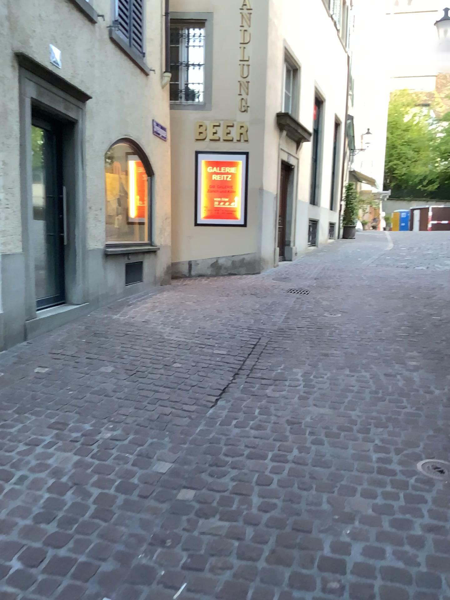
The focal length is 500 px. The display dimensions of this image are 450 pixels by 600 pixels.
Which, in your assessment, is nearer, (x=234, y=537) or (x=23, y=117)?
(x=234, y=537)

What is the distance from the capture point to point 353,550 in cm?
190

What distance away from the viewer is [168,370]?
13.0 feet

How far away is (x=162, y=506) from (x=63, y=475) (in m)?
0.53

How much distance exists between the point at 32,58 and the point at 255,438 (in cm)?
363

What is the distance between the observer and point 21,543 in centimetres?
192

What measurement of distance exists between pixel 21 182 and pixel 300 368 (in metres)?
2.79

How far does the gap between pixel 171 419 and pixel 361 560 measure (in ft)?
4.96

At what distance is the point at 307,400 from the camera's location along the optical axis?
3.41 meters

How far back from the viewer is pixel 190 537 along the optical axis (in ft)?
6.58

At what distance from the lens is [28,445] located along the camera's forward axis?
2.62 m

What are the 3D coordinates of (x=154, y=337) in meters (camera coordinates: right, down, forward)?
(-0.67, 0.43, 4.82)

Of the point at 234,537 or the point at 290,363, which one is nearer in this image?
the point at 234,537

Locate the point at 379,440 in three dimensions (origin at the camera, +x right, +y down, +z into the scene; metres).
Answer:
(0.88, 0.83, 2.81)

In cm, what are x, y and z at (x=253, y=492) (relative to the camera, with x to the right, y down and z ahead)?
(14, 92, 232)

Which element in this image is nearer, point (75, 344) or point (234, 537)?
point (234, 537)

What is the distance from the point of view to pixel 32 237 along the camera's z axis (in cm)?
460

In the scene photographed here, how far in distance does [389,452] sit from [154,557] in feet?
4.59

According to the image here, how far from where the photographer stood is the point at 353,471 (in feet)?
8.18

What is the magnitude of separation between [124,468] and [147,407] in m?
0.75

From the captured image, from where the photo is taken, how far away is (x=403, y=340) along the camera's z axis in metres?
4.86
